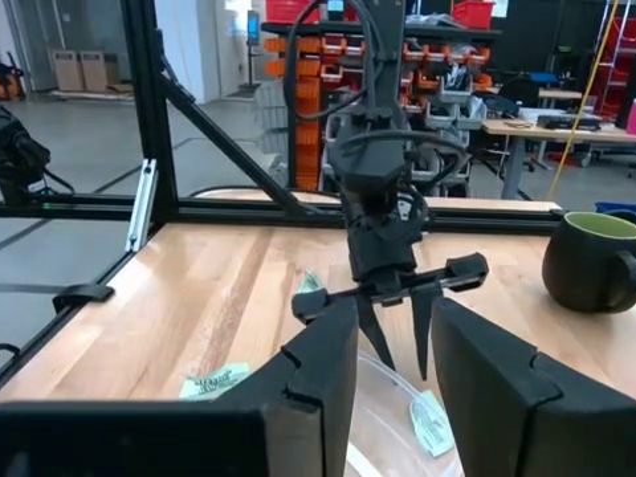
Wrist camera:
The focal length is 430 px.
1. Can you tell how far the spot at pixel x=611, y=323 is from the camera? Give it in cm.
I'd estimate 47.4 cm.
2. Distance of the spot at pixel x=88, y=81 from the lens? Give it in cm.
Roughly 559.4 cm from the viewpoint.
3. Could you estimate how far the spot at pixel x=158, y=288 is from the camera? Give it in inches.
Its depth is about 21.6 in.
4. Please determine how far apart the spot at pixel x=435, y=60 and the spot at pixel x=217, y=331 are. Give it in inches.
It's about 77.1 in.
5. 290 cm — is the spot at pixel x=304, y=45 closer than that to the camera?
yes
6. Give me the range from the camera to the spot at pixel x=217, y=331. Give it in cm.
46.6 cm from the camera.
